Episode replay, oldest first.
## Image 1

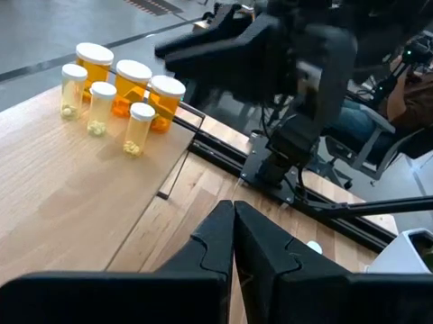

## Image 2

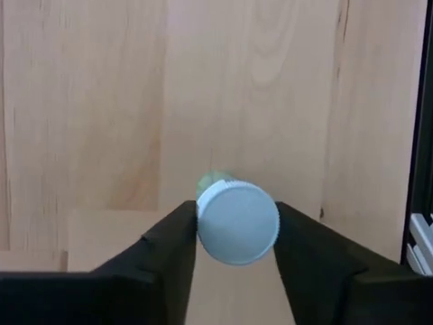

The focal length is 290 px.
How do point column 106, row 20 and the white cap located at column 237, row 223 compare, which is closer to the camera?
The white cap located at column 237, row 223 is closer to the camera.
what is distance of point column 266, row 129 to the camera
The depth is 6.4 inches.
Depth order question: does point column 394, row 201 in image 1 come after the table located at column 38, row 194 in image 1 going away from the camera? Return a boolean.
True
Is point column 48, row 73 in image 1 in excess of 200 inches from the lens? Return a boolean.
False
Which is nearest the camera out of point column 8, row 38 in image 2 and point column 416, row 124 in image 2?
Looks like point column 8, row 38 in image 2.
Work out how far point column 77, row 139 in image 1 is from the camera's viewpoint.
Looks like 12.8 inches.
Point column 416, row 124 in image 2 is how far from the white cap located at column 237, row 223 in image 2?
Just about 5.5 inches.
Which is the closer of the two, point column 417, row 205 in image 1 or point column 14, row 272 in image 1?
The nearer one is point column 14, row 272 in image 1.
